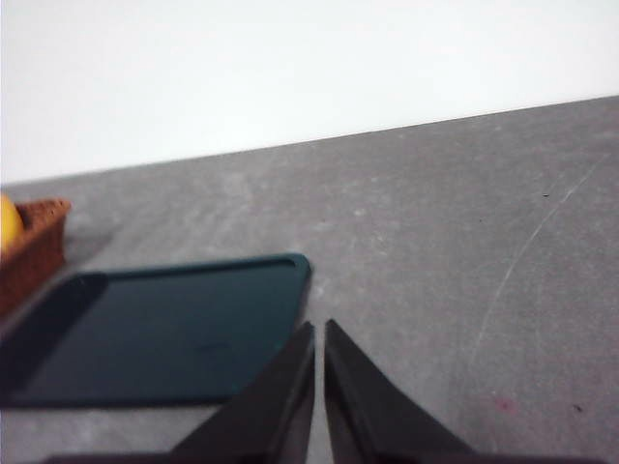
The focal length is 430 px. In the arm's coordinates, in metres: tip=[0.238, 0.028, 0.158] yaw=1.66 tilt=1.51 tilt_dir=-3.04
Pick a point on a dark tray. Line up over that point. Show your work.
Dark tray: at (156, 330)
Spot straight below the gripper: below the image
Gap right in the image ~ -0.164 m
Gap up in the image ~ 0.191 m
Image right, in the arm's axes = (cos(yaw), sin(yaw)) = (cos(1.66), sin(1.66)) = (-0.089, 0.996)
Image up, in the arm's axes = (-sin(yaw), cos(yaw)) = (-0.996, -0.089)
Move = gap right * image right + gap up * image up = -0.164 * (-0.089, 0.996) + 0.191 * (-0.996, -0.089) = (-0.176, -0.180) m
Goal = tip + move = (0.238, 0.028) + (-0.176, -0.180) = (0.062, -0.152) m
Distance to move = sqrt((-0.176)**2 + (-0.180)**2) = 0.252 m
Already lined up (within 0.02 m)? 0.252 >= 0.02, so no
